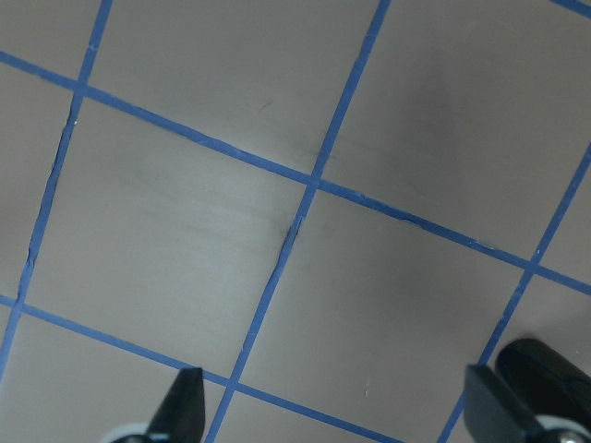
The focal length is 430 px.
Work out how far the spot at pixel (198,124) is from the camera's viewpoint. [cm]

41.5

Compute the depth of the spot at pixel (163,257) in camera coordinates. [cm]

44.0

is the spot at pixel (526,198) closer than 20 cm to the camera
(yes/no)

No.

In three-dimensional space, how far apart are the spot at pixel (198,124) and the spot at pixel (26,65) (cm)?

17.2

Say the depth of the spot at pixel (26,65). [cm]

40.7

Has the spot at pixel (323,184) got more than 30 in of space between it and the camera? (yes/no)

No.

